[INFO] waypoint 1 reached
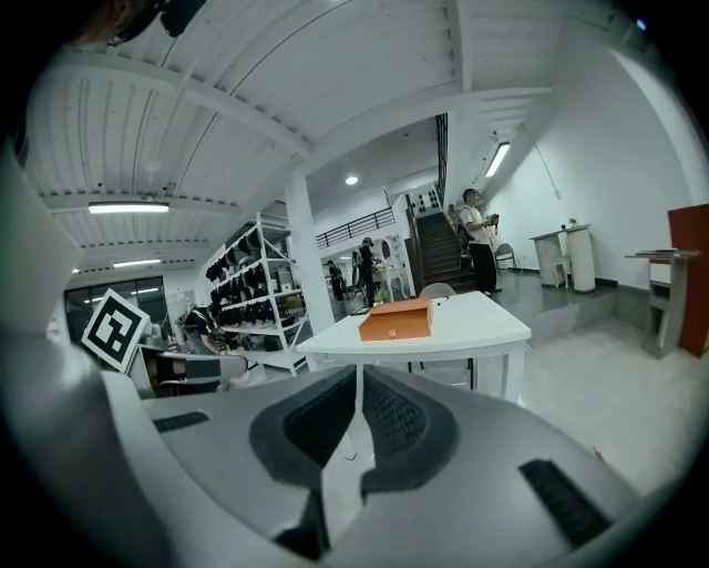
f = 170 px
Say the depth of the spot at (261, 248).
5.8 feet
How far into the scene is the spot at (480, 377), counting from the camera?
2.9 feet
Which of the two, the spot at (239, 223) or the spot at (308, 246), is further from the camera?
the spot at (239, 223)
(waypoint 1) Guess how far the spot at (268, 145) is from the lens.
5.6 feet
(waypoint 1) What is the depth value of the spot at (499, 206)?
11.6 feet
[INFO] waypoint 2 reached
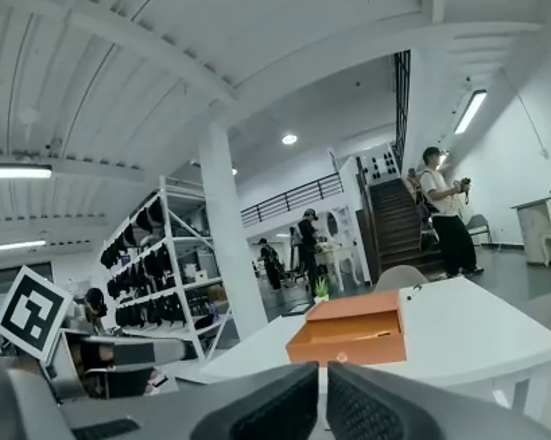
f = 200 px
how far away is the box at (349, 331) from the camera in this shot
1.4 feet
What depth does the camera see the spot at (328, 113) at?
22.7 feet
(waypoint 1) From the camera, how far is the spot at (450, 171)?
10.9 feet
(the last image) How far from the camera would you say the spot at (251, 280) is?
6.7 feet
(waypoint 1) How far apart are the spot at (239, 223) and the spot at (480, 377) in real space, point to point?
14.7 feet
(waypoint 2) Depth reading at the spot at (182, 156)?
8.9 feet
